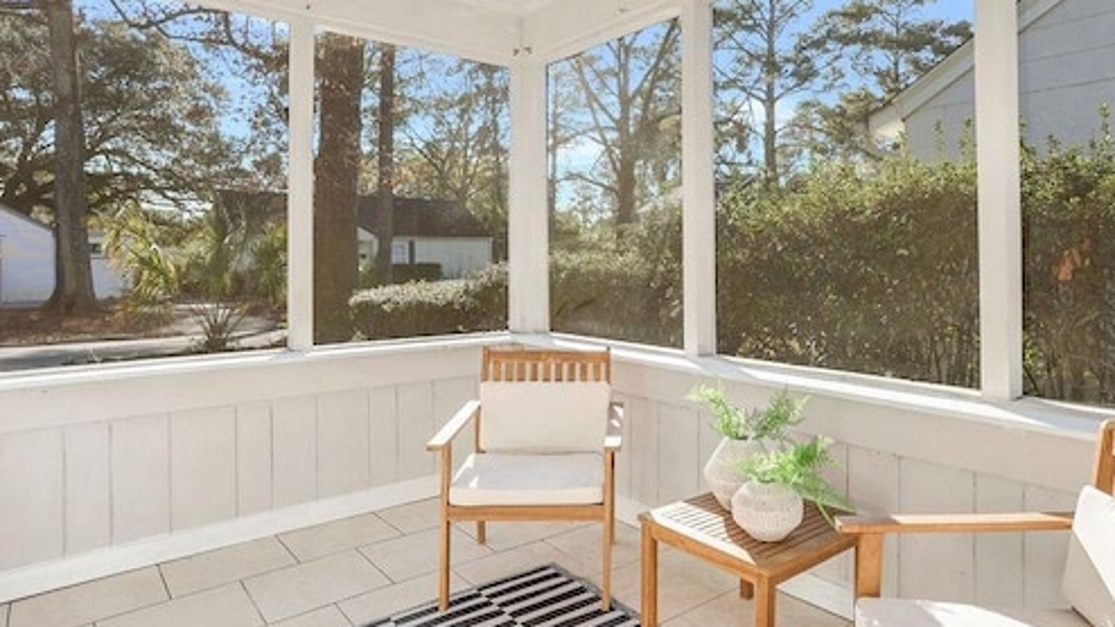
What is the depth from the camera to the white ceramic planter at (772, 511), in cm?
216.2
